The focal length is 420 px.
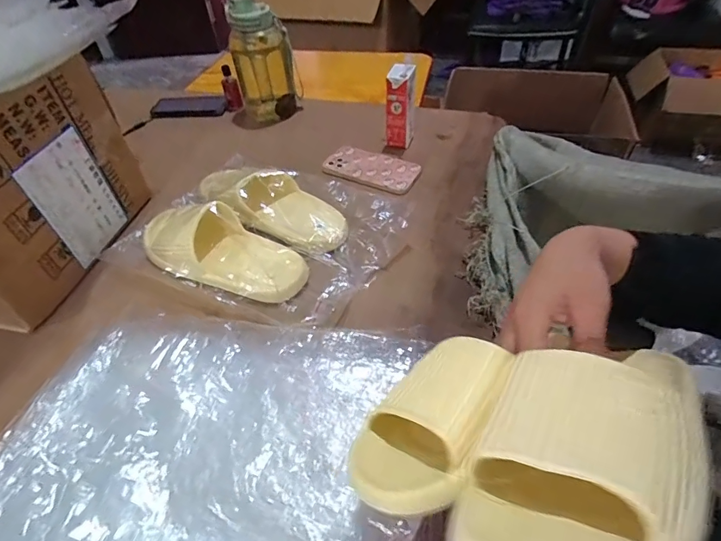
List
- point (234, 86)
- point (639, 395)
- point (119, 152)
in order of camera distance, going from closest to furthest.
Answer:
point (639, 395), point (119, 152), point (234, 86)

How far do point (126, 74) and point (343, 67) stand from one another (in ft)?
6.51

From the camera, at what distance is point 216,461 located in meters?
0.39

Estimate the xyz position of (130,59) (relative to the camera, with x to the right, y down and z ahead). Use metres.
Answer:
(-1.290, -1.183, 2.339)

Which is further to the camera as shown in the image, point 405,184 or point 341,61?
point 341,61

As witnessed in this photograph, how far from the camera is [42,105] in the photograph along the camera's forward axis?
48.3 centimetres

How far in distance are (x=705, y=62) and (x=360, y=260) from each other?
5.717 feet

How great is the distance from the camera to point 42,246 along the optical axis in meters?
0.51

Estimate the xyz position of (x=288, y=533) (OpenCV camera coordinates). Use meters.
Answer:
(-0.060, 0.220, 0.348)

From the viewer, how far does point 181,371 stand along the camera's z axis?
0.44 metres

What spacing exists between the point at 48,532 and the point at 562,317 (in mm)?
433

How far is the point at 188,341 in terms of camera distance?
456 mm

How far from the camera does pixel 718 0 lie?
5.690 ft

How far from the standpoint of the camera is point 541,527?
202 mm

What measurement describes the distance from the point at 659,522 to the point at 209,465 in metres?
0.35

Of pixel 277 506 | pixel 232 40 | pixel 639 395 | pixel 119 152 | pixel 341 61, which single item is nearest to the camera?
pixel 639 395

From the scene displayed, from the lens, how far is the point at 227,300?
50.6cm

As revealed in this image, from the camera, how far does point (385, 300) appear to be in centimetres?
52.0

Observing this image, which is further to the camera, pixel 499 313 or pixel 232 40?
pixel 232 40

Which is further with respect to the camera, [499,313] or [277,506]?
[499,313]

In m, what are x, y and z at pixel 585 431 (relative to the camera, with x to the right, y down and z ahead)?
(0.113, 0.081, 0.210)

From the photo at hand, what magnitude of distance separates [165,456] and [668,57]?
1.98 metres

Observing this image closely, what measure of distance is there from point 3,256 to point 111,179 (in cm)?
18.0
